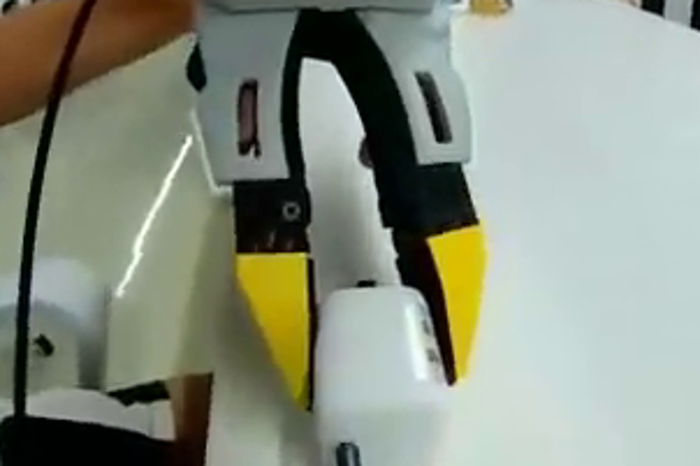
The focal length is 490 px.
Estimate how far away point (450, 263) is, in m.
0.153
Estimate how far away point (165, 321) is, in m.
1.330
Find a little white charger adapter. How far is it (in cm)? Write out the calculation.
Position in the image: (381, 383)
Opposite edges: (314, 391), (448, 391)
Apparent size = 448 - 314 = 134 px
Actual size ≈ 3.6 cm
Distance from the camera = focal length * actual size / apparent size = 490 * 3.6 / 134 = 13.2 cm
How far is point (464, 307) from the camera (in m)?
0.156
